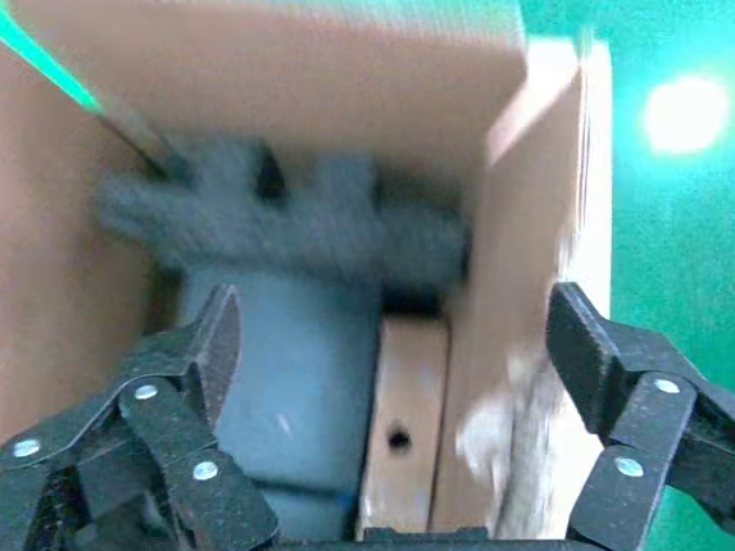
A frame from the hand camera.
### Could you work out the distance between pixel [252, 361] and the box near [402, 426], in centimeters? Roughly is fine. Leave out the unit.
13

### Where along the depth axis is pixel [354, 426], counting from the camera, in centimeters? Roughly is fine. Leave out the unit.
43

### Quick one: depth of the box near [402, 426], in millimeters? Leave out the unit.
439

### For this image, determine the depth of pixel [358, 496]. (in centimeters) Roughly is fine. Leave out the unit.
43

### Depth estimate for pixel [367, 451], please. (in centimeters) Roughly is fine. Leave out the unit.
44

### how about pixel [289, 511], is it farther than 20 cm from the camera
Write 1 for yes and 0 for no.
1

